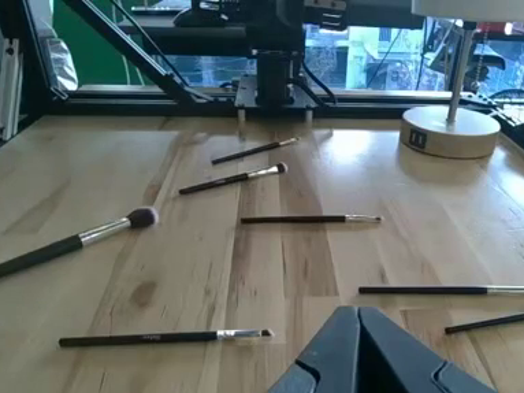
The forward distance from the fingertips along the tool axis to the dark-bristled brush at (x=142, y=218) is 0.306 m.
With respect to the gripper tips, the lateral displacement of the dark-bristled brush at (x=142, y=218) is 0.179 m to the left.
